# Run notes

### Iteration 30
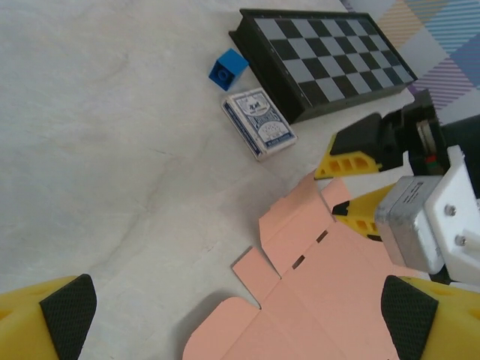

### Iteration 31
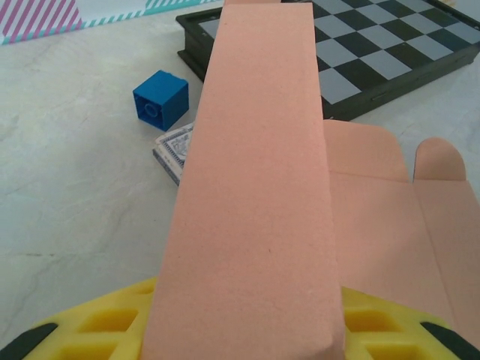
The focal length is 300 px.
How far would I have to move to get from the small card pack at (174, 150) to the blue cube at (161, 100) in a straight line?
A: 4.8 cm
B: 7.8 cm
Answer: A
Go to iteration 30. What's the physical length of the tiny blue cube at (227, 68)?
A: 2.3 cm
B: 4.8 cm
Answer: B
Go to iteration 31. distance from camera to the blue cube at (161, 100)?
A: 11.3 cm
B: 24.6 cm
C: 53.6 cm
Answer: B
